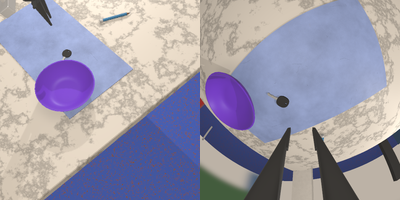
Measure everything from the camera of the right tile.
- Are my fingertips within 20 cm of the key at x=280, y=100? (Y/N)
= Y
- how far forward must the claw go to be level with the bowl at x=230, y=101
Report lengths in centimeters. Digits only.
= 9.3
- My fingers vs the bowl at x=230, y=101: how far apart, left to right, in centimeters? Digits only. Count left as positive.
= +18.2
